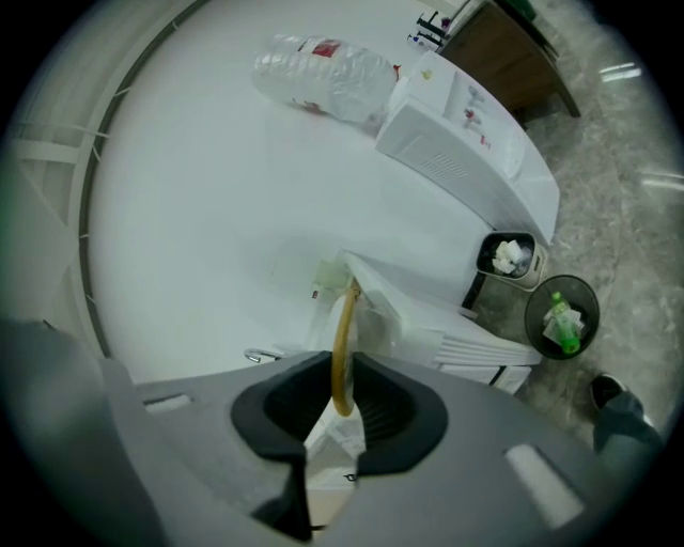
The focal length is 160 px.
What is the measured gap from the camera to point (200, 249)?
522 mm

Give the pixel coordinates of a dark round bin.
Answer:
(561, 315)

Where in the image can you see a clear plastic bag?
(330, 437)

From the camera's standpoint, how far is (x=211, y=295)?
570mm

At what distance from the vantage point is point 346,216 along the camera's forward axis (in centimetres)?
56.7

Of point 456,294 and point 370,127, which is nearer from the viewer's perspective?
point 370,127

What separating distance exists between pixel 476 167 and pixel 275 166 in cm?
66.2

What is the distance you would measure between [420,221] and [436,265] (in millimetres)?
209

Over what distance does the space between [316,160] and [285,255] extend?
0.364 meters

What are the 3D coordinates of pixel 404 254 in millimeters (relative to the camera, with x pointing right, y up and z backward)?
(246, 64, -626)

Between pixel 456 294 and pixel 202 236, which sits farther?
pixel 456 294

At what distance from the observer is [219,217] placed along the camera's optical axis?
1.660ft

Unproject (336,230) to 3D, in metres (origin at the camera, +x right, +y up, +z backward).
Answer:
(-0.028, 0.147, -0.574)

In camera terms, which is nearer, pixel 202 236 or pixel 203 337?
pixel 202 236

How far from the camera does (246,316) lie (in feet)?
2.004

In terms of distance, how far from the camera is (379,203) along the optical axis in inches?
22.37

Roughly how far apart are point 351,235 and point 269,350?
0.627 meters

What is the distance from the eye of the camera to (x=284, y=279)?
1.954 feet

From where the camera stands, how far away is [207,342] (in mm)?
617
